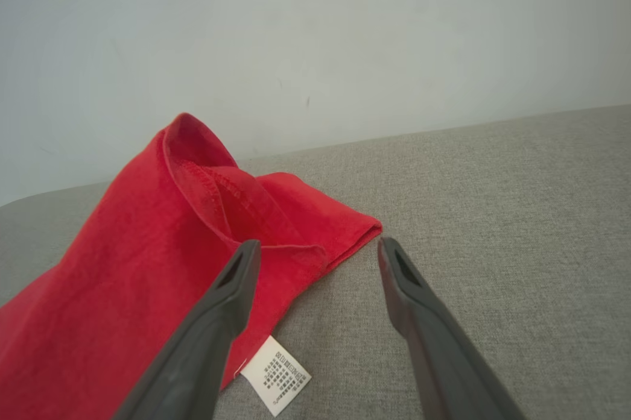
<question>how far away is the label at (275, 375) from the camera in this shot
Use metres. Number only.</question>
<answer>0.148</answer>
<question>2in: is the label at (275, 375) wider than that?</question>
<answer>No.</answer>
